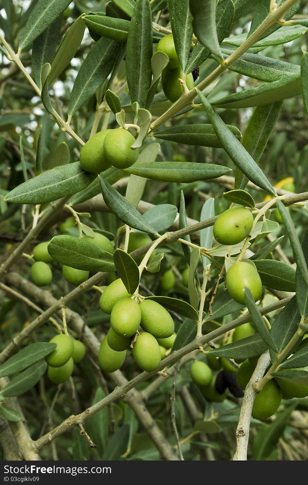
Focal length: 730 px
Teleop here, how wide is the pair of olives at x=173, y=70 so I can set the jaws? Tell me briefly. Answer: 1.5 centimetres or so.
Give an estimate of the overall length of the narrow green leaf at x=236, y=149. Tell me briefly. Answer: My estimate is 6.4 centimetres.
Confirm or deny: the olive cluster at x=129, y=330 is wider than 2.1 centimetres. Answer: Yes
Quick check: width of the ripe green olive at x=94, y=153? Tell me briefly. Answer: I'd estimate 1.6 centimetres.
